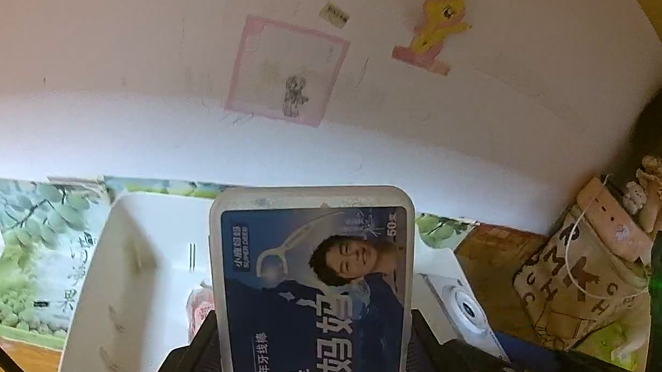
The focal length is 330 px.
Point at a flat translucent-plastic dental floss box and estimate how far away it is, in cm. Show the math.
Pixel: (313, 312)
Edge pixels: (217, 317), (410, 314)
Apparent size = √((410 - 217)² + (317 - 314)²) = 193 px
Physical size ≈ 5.8 cm
Depth = focal length × physical size / apparent size = 330 × 5.8 / 193 = 9.9 cm
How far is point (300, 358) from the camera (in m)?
0.09
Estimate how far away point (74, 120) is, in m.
0.19
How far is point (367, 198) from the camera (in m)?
0.09
